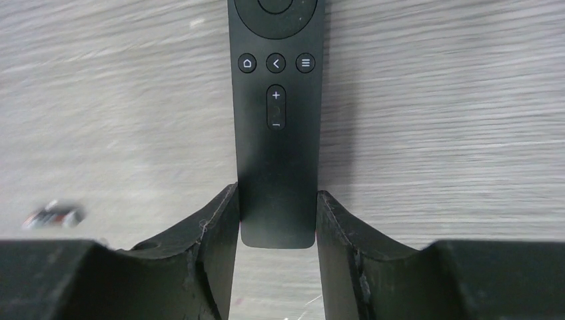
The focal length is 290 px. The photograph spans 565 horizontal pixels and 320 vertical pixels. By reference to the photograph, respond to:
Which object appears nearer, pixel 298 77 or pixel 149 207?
pixel 298 77

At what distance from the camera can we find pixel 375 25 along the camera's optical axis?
0.123 metres

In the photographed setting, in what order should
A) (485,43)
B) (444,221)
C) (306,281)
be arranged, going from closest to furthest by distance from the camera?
(485,43) → (444,221) → (306,281)

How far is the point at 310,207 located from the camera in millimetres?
140

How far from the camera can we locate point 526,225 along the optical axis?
14.2 centimetres

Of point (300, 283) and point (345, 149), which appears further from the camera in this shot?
point (300, 283)

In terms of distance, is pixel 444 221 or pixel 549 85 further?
pixel 444 221

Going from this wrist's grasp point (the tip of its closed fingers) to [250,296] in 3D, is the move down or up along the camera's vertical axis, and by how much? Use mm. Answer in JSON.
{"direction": "down", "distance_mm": 76}

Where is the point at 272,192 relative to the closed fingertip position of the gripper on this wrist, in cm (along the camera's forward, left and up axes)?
(-1.1, 0.2, 0.2)

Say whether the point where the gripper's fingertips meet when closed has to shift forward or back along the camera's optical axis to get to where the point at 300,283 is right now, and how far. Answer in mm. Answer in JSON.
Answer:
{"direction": "forward", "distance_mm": 35}

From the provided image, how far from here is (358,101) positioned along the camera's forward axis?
13.6 cm

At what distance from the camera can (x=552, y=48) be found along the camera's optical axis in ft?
0.373

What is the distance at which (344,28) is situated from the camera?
0.126m

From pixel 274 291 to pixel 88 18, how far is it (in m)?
0.192

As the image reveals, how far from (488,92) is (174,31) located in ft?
0.487

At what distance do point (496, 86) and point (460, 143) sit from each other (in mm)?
28

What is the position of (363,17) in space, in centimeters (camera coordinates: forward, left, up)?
(12.3, -3.4, 6.2)

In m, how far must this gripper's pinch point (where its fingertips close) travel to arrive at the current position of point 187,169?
0.059

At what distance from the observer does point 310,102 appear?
122 mm

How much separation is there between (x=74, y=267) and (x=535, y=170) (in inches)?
6.76

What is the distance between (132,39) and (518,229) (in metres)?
0.219

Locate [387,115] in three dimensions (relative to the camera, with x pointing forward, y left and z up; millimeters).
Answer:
(136, -49, 22)

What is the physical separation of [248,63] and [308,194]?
65mm

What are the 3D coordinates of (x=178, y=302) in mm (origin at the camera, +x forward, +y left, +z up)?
(62, 23, -31)

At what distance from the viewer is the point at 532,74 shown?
0.388ft

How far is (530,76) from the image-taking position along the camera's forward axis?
11.9 centimetres

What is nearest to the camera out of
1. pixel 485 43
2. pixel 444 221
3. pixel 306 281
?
pixel 485 43
